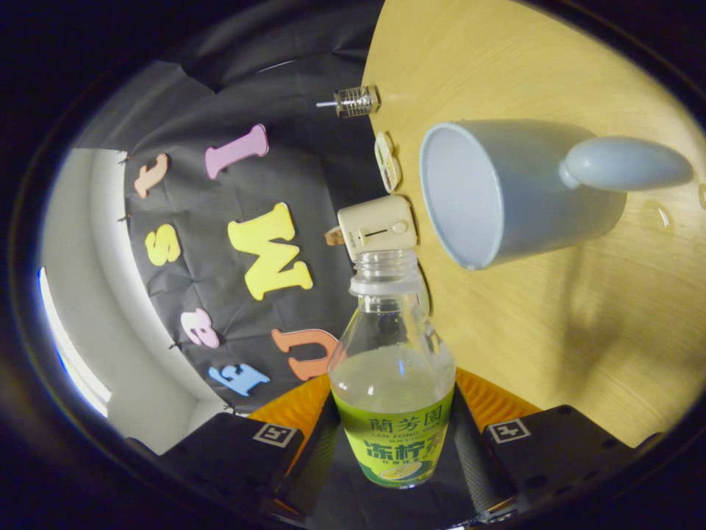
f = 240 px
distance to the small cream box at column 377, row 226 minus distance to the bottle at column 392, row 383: 362 mm
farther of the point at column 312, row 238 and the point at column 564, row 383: The point at column 312, row 238
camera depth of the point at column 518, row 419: 51 mm
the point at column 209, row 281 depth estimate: 851 mm
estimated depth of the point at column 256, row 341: 901 mm
